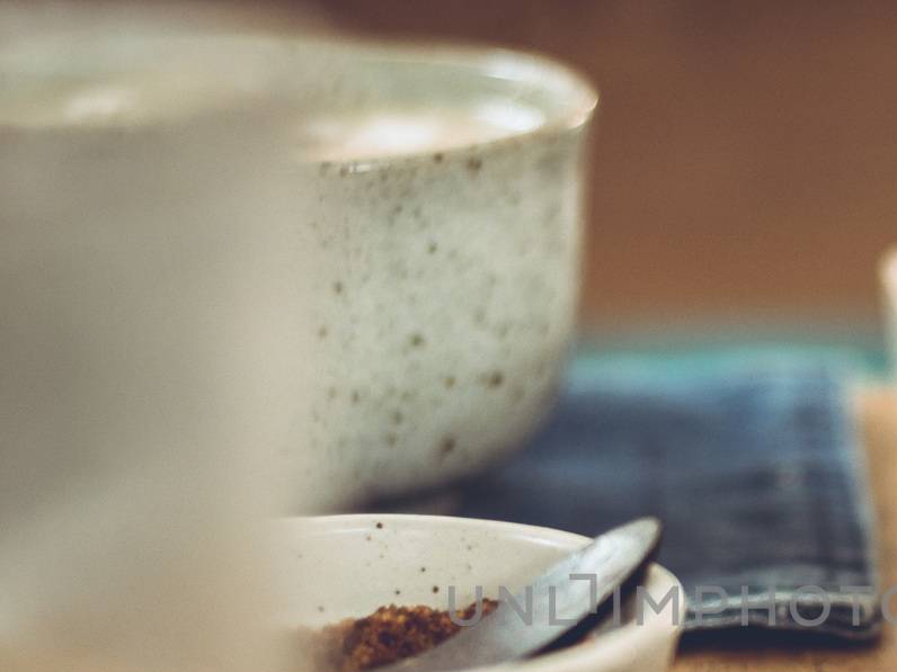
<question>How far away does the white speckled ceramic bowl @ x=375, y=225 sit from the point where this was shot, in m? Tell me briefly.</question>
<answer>Somewhere near 0.542 m.</answer>
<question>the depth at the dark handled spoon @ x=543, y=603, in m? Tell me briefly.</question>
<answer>Looks like 0.449 m.</answer>
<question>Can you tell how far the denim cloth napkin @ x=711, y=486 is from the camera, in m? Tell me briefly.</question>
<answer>Depth: 0.607 m.</answer>
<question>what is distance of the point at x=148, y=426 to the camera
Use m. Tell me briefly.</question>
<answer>About 0.347 m.</answer>
